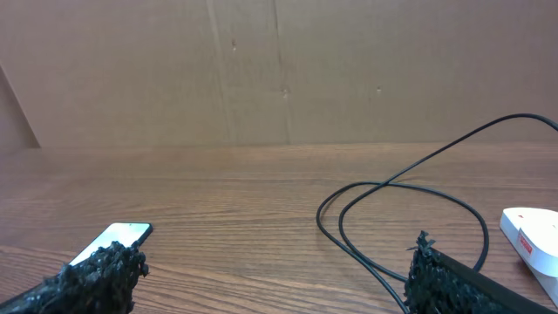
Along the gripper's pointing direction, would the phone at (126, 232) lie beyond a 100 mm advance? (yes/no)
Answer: yes
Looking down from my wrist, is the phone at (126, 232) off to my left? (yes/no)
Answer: yes
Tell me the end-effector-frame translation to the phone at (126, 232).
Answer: left: 224 mm / down: 205 mm / forward: 259 mm
